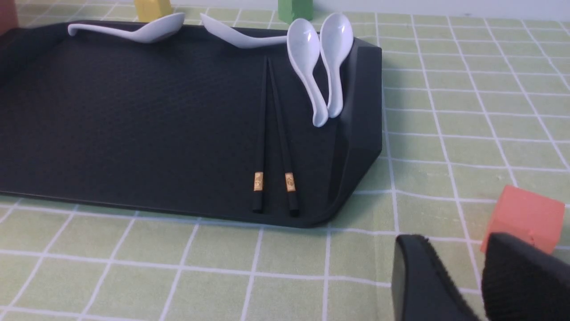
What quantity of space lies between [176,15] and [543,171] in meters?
0.430

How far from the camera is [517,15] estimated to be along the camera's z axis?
564mm

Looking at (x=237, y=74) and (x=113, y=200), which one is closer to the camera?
(x=113, y=200)

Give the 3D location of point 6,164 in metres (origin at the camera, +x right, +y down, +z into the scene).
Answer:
(-0.253, -0.003, 0.356)

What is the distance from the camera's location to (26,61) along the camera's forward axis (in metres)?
0.485

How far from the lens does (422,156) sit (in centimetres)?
35.9

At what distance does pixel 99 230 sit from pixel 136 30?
0.330m

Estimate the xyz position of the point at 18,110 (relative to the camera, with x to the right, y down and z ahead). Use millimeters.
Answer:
(-283, -59, 417)

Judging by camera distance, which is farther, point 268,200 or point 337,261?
point 268,200

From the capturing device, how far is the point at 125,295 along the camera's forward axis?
264 millimetres

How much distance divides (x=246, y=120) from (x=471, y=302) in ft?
0.821

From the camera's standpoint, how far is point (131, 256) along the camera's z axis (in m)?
0.286

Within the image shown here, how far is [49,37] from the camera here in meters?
0.519

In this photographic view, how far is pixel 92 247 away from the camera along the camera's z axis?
29.3 centimetres

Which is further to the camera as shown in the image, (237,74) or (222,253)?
(237,74)

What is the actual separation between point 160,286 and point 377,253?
14.9 cm

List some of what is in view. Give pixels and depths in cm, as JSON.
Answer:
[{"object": "chopsticks", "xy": [281, 133], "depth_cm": 37.7}, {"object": "orange cube", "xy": [526, 218], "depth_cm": 25.8}]

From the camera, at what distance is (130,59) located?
49.4cm
